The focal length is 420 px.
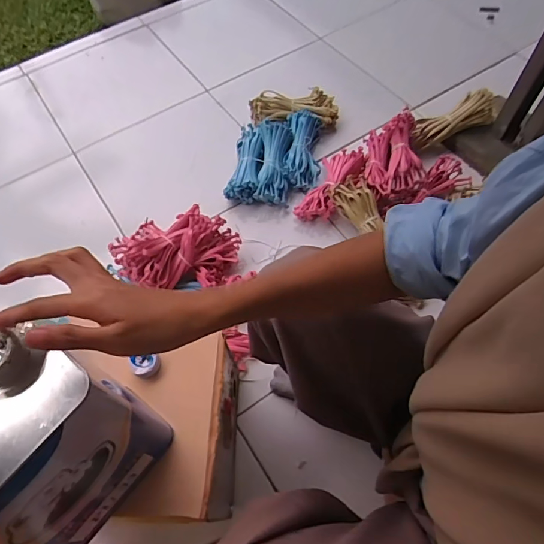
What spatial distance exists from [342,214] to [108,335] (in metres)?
0.677

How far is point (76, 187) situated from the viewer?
1.069 meters

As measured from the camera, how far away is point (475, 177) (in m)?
0.878

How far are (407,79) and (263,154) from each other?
62.6 cm

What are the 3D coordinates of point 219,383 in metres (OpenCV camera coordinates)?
(-0.066, 0.139, 0.531)

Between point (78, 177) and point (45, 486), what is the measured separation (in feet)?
2.960

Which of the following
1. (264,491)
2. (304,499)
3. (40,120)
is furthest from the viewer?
(40,120)

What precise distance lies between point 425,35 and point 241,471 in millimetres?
1201

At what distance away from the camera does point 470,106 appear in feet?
3.020

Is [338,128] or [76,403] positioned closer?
[76,403]

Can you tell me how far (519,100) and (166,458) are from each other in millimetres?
909

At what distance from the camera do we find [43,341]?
0.271 meters

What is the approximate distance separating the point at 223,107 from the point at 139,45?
1.274 ft

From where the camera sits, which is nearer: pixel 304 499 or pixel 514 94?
pixel 304 499

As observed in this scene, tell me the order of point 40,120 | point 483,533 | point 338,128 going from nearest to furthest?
1. point 483,533
2. point 338,128
3. point 40,120

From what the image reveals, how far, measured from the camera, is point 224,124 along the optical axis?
1.112 meters

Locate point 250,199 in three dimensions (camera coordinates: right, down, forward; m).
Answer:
(-0.046, -0.159, 0.923)

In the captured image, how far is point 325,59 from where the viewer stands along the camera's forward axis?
1.221 metres

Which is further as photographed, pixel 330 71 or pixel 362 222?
pixel 330 71

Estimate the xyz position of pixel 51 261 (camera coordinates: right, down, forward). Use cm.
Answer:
(-16.1, -0.8, 31.0)

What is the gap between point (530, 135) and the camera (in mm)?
904

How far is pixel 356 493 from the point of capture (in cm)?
65.1

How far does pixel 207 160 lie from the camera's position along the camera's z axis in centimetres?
113.2
